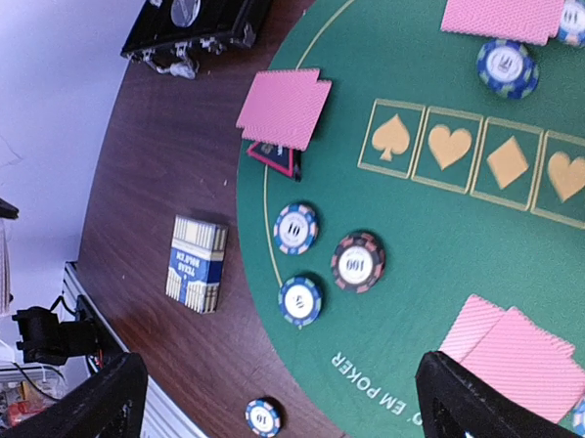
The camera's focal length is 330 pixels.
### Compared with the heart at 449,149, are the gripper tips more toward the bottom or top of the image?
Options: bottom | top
bottom

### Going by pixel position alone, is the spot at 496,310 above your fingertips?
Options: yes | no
yes

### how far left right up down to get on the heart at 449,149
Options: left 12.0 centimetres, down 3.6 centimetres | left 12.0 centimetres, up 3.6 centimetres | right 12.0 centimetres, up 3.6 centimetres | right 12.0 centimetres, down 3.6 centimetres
right 12.0 centimetres, up 3.6 centimetres

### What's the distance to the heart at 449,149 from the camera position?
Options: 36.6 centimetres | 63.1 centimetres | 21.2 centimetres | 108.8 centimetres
21.2 centimetres

